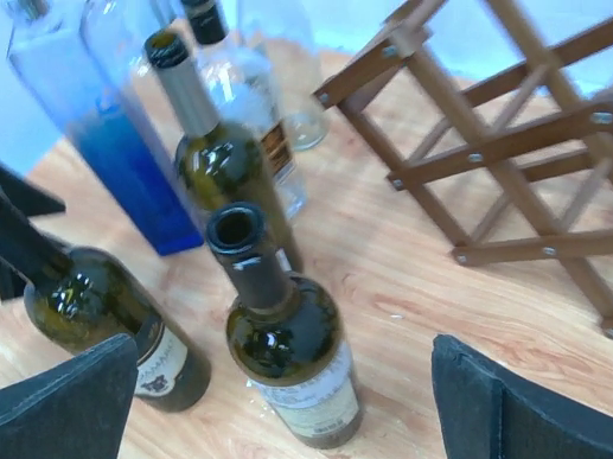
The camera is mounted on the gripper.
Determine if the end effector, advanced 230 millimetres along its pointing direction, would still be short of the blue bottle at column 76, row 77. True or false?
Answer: True.
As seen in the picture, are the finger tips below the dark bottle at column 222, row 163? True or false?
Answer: True.
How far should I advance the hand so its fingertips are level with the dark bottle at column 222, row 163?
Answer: 23.7 centimetres.
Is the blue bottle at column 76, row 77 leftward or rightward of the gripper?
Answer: Left.
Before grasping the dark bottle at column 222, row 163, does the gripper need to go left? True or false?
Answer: True.
